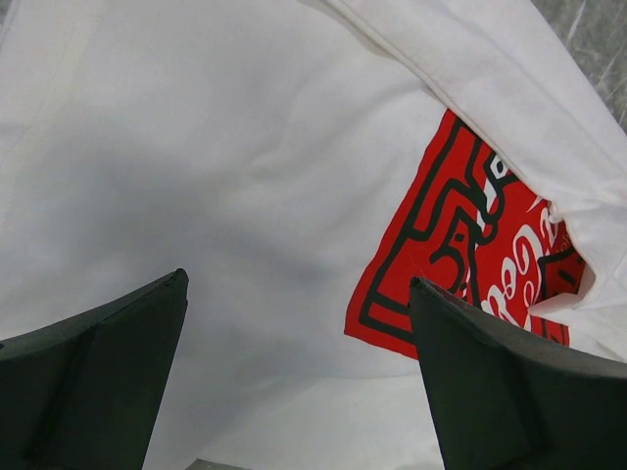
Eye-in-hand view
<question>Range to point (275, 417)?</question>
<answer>23.6 cm</answer>
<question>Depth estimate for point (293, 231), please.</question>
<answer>21.6 cm</answer>
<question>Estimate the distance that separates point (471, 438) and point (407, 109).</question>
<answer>19.3 cm</answer>
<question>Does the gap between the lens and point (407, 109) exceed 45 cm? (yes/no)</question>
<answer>No</answer>
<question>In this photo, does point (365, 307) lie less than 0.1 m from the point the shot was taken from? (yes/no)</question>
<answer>No</answer>
